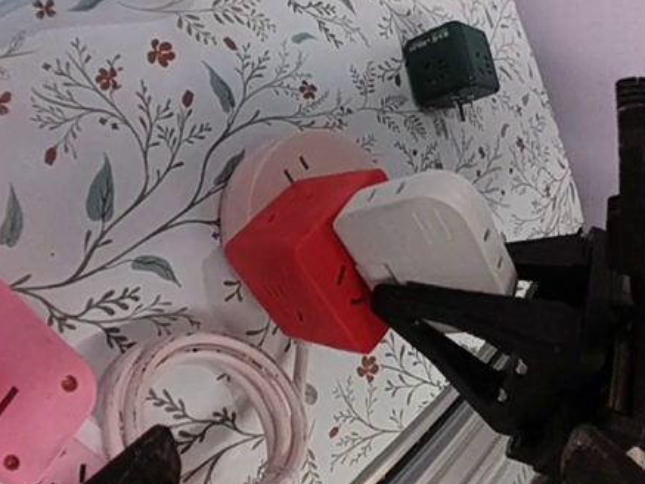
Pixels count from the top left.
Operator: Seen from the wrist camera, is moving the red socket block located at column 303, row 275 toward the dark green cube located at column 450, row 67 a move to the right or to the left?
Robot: right
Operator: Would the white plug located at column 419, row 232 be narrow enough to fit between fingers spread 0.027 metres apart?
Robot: No
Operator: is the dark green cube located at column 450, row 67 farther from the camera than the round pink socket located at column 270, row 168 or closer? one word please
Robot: farther
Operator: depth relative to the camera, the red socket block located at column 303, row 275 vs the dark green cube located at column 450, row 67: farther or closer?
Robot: closer
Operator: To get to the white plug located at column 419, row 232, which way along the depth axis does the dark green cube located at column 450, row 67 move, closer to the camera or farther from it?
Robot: closer
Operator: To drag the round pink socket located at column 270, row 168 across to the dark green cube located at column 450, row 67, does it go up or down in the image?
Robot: up
